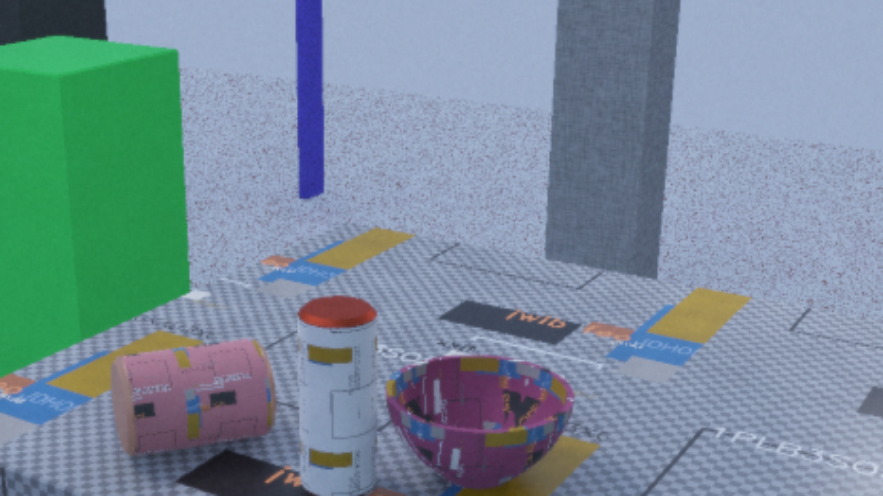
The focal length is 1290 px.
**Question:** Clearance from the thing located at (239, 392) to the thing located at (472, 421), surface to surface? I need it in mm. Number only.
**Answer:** 86

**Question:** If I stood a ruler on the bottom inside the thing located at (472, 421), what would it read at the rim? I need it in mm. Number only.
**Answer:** 60

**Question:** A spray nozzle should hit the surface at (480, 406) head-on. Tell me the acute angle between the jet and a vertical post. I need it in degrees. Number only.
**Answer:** 55

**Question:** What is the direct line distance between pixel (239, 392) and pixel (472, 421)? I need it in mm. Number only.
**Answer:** 174

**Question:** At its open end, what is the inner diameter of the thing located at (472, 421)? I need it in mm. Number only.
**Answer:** 122

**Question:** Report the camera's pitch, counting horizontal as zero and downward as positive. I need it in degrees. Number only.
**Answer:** 18

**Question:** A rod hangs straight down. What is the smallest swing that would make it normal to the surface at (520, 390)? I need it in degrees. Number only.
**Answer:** 68

